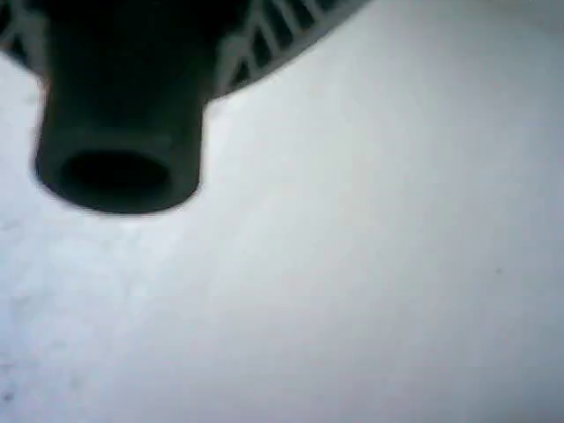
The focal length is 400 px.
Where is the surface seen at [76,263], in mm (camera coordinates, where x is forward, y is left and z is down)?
(241, 120, 35)

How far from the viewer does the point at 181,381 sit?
0.251 meters

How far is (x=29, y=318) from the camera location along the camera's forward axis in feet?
0.794

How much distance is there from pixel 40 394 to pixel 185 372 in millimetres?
89

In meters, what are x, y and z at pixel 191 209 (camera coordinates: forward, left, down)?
(0.245, 0.052, 0.002)

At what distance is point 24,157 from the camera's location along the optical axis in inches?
9.29

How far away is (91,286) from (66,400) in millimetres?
73

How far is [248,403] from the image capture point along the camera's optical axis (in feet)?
0.839

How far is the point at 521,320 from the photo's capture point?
0.868ft

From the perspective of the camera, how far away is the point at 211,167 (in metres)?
0.244

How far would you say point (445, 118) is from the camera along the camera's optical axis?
0.823ft

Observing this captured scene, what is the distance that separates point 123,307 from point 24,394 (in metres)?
0.082

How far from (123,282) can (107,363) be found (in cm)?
5.1

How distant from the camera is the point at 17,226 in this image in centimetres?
23.7

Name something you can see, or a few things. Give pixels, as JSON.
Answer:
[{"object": "sleeve", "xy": [118, 132]}]
